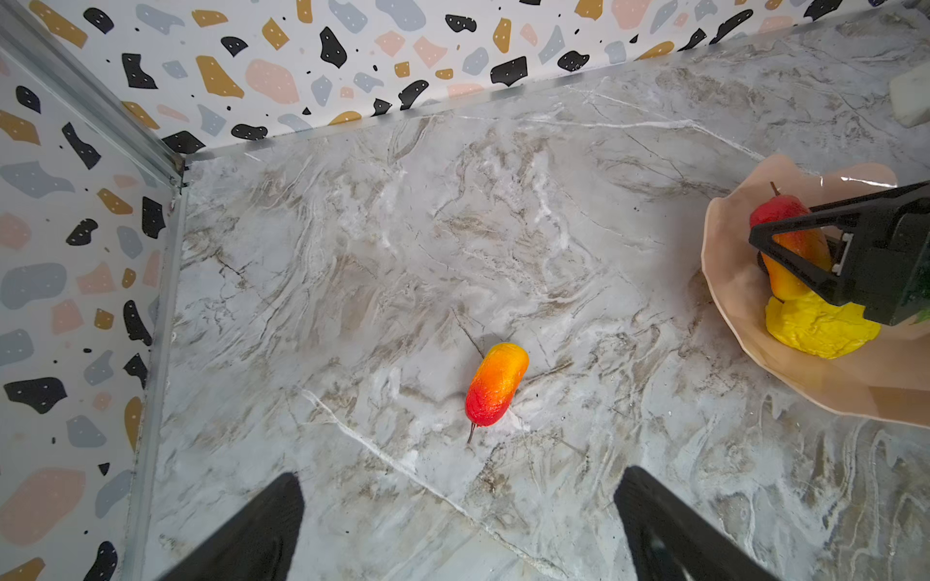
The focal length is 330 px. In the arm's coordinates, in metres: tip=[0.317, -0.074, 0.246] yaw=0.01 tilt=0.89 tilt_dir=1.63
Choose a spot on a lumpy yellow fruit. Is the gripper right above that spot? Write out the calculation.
Lumpy yellow fruit: pixel (818, 328)
Going straight down, the gripper lands at: (470, 470)
Gap right in the image: about 0.308 m
Gap up in the image: about 0.106 m
Image right, in the arm's axes = (cos(yaw), sin(yaw)) = (cos(0.01), sin(0.01)) = (1.000, 0.010)
Image up, in the arm's axes = (-sin(yaw), cos(yaw)) = (-0.010, 1.000)
Move = gap right * image right + gap up * image up = 0.308 * (1.000, 0.010) + 0.106 * (-0.010, 1.000) = (0.307, 0.109) m
New position = tip + move = (0.317, -0.074) + (0.307, 0.109) = (0.624, 0.035) m
Length of the move = sqrt(0.307^2 + 0.109^2) = 0.326 m
Lined up (within 0.02 m)? 0.326 >= 0.02, so no
